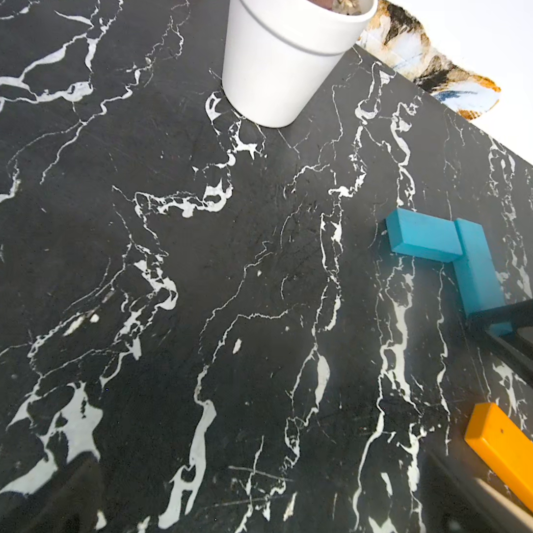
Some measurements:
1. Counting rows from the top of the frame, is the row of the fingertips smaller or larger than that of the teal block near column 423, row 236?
The row number is larger for the fingertips.
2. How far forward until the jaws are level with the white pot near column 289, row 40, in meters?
Around 0.168m forward.
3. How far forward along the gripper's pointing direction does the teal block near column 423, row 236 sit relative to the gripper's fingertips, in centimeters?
17.5cm or so.
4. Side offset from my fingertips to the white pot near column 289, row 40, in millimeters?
Looks like 16mm right.
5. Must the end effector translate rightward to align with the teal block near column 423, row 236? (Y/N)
Y
